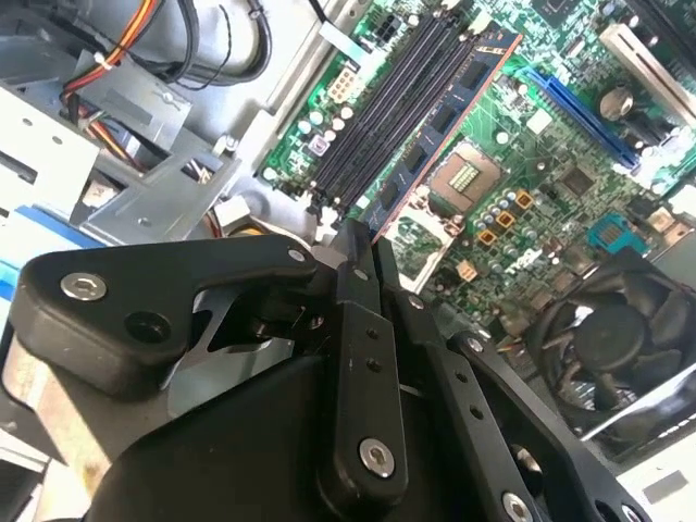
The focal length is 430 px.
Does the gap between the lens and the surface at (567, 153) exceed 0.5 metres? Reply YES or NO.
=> NO
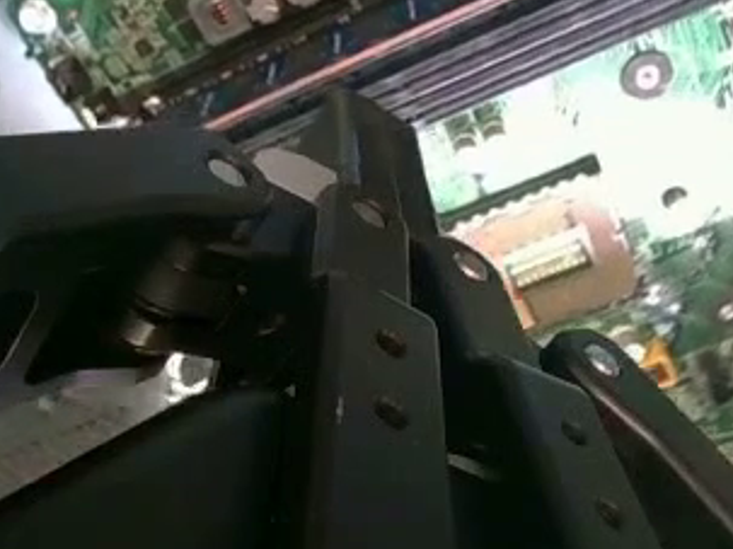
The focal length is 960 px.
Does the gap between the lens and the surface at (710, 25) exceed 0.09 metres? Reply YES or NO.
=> YES
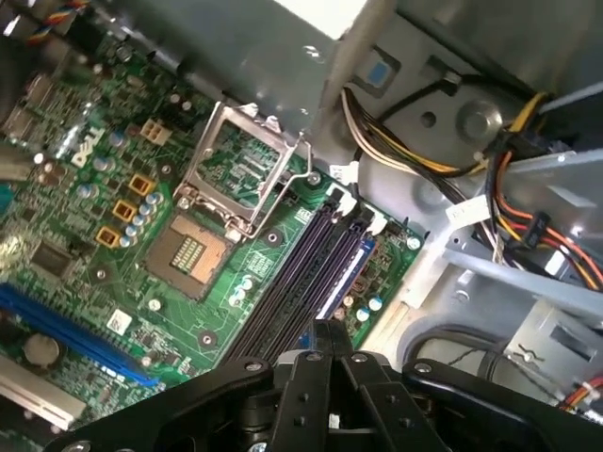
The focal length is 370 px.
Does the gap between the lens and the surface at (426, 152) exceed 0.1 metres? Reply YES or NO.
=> YES
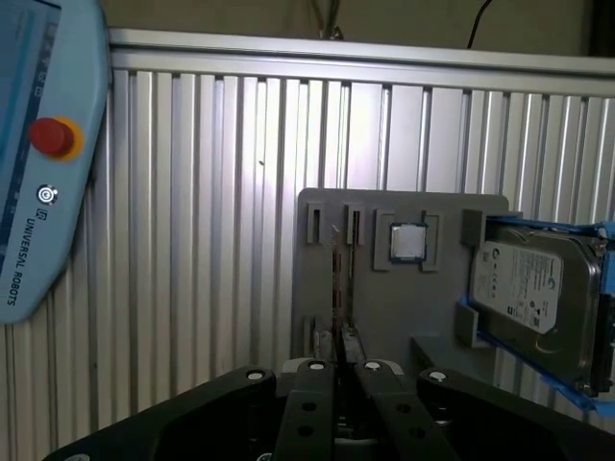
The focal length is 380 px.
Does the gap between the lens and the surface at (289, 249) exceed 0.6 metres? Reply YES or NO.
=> NO
